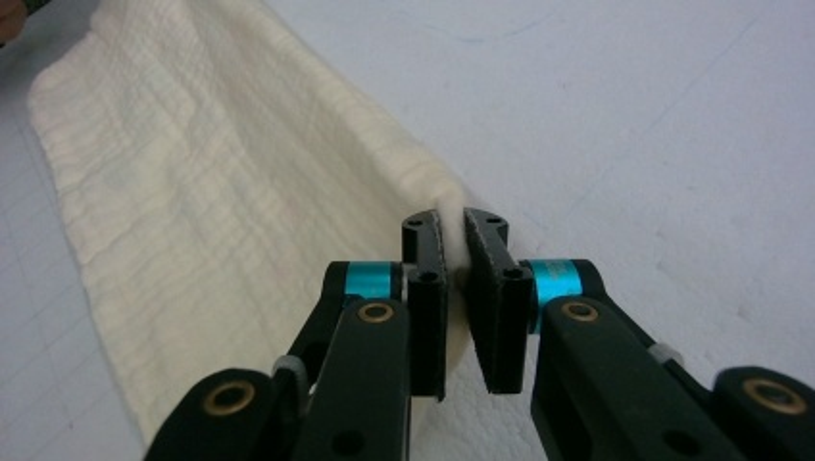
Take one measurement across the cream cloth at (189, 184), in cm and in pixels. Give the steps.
Physical size ~ 15.2 cm
Endpoints: (75, 250), (355, 90)
Size in the image = sqrt((355 - 75)**2 + (250 - 90)**2) = 322 px
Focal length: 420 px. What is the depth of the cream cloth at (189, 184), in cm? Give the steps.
Distance from the camera = focal length * physical size / size in the image = 420 * 15.2 / 322 = 19.8 cm
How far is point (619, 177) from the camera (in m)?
0.148
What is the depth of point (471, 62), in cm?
18.9
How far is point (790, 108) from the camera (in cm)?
14.5
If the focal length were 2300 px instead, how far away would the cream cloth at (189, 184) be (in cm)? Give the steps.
Distance from the camera = focal length * physical size / size in the image = 2300 * 15.2 / 322 = 108.6 cm
